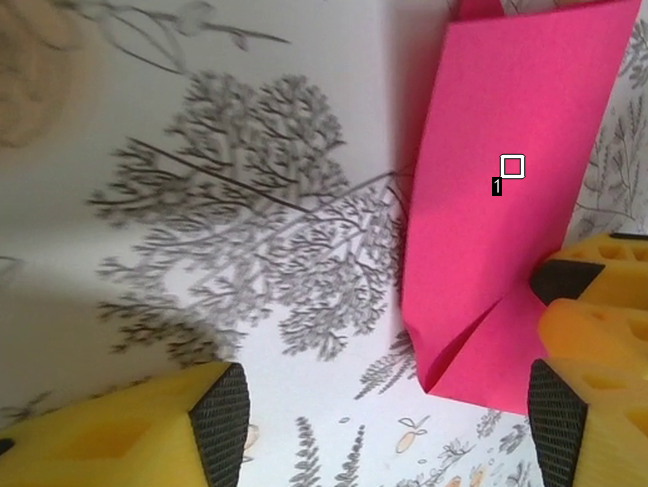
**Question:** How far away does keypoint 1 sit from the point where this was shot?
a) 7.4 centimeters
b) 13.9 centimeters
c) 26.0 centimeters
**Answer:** b

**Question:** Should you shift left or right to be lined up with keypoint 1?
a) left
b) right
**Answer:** b

